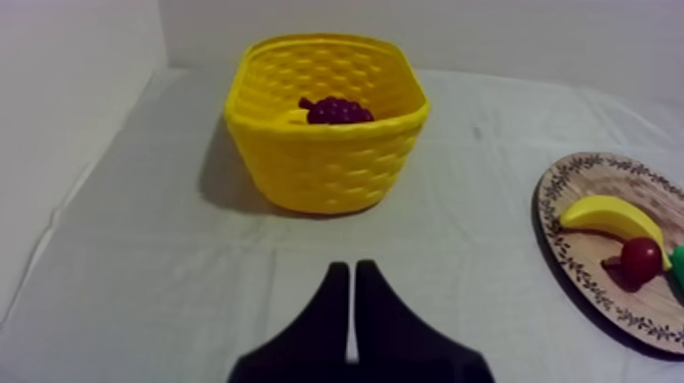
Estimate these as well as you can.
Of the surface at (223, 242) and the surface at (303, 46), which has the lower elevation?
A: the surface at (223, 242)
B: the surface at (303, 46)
A
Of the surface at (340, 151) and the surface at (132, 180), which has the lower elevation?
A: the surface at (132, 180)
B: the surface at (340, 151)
A
